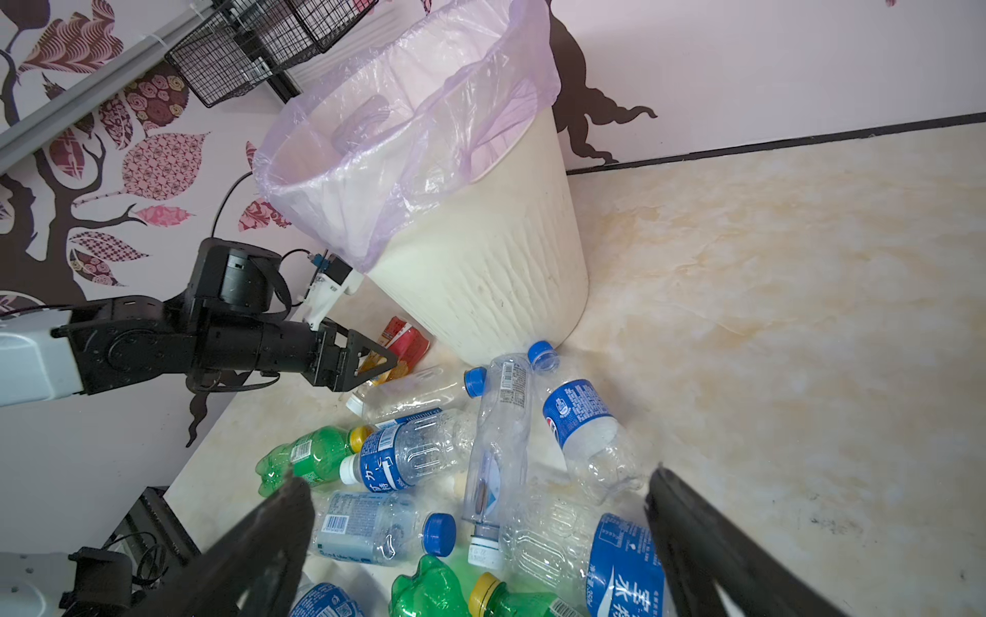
To get my fingers lined up with the pink bag near column 427, row 107, which way and how far do I move sideways? Use centimeters. Return JSON. Positive means right.
Answer: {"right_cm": -2.7}
